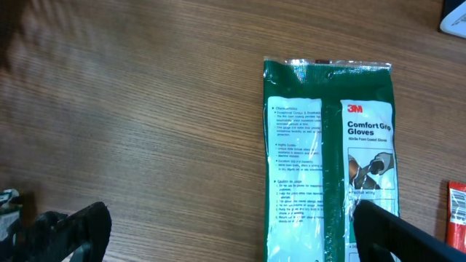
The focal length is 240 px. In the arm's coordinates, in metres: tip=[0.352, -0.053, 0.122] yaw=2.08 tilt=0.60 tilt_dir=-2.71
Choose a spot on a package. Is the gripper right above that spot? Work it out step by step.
Package: at (329, 105)
Where the gripper would land: (224, 186)
Offset right in the image ~ 0.101 m
Offset up in the image ~ 0.079 m
Image right, in the arm's axes = (cos(yaw), sin(yaw)) = (cos(2.08), sin(2.08)) = (-0.487, 0.873)
Image up, in the arm's axes = (-sin(yaw), cos(yaw)) = (-0.873, -0.487)
Move = offset right * image right + offset up * image up = 0.101 * (-0.487, 0.873) + 0.079 * (-0.873, -0.487) = (-0.118, 0.050) m
Goal = tip + move = (0.352, -0.053) + (-0.118, 0.050) = (0.234, -0.003) m
Distance to move = sqrt((-0.118)**2 + 0.050**2) = 0.128 m
Lined up (within 0.02 m)? 0.128 >= 0.02, so no
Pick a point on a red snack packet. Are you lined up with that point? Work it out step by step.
Red snack packet: at (453, 208)
Where the gripper would land: (224, 186)
Offset right in the image ~ 0.228 m
Offset up in the image ~ -0.021 m
Image right, in the arm's axes = (cos(yaw), sin(yaw)) = (cos(2.08), sin(2.08)) = (-0.487, 0.873)
Image up, in the arm's axes = (-sin(yaw), cos(yaw)) = (-0.873, -0.487)
Move = offset right * image right + offset up * image up = 0.228 * (-0.487, 0.873) + (-0.021) * (-0.873, -0.487) = (-0.093, 0.209) m
Goal = tip + move = (0.352, -0.053) + (-0.093, 0.209) = (0.259, 0.156) m
Distance to move = sqrt((-0.093)**2 + 0.209**2) = 0.229 m
Lined up (within 0.02 m)? 0.229 >= 0.02, so no
